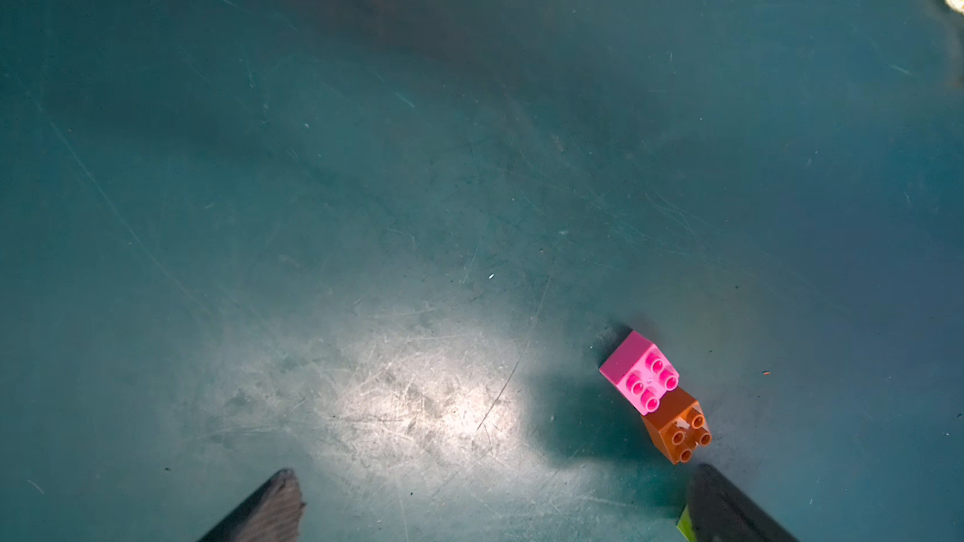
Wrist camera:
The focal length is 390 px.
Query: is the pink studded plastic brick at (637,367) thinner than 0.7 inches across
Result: no
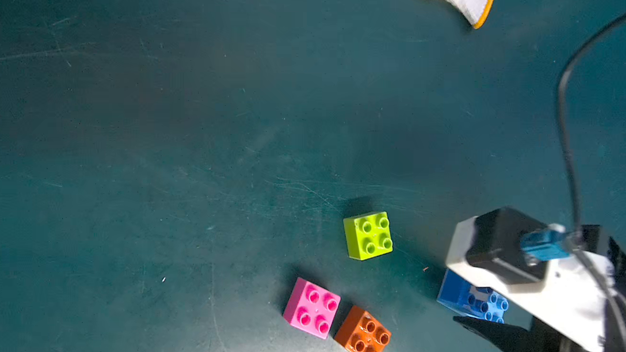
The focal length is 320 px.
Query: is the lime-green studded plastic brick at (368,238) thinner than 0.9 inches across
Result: no
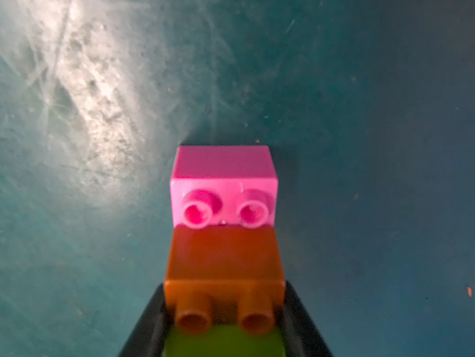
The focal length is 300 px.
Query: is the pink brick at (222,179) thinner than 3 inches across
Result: yes
